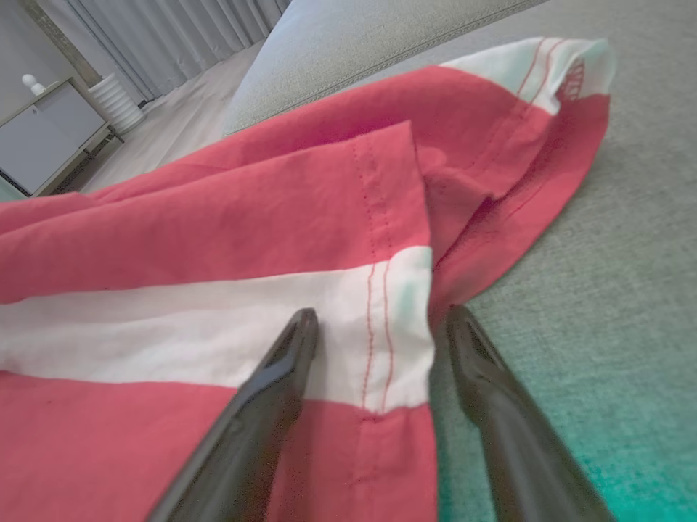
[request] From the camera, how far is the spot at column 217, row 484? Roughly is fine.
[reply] The camera is 59 millimetres from the spot at column 217, row 484.
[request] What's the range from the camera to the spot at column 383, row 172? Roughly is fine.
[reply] It's 114 millimetres away.
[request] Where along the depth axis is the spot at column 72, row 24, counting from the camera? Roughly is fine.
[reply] The camera is 3098 millimetres from the spot at column 72, row 24.
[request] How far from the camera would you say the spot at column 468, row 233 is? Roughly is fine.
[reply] Around 120 millimetres.
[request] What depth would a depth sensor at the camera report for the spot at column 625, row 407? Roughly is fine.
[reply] Depth: 73 millimetres.
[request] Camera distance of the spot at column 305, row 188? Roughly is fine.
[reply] The camera is 120 millimetres from the spot at column 305, row 188.
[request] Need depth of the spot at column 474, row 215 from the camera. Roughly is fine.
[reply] It's 123 millimetres away.
